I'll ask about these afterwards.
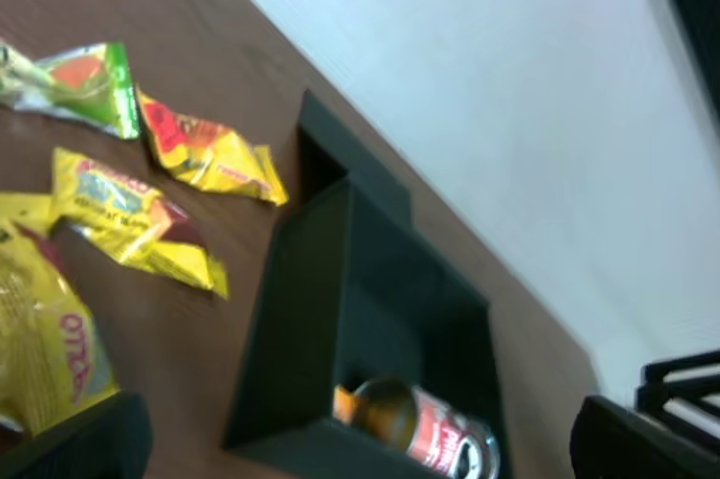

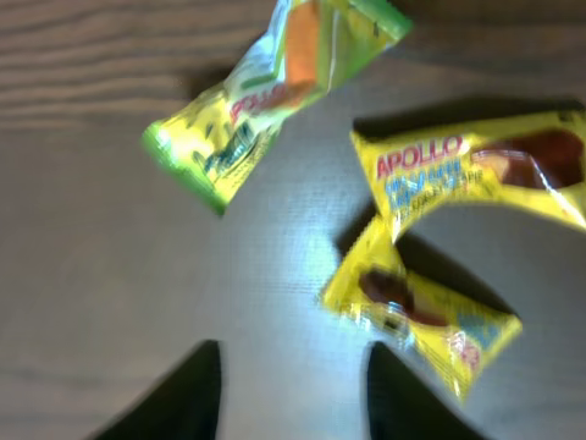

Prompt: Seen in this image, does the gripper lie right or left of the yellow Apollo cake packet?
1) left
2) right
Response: 1

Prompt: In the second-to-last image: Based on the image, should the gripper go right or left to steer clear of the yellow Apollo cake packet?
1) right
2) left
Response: 1

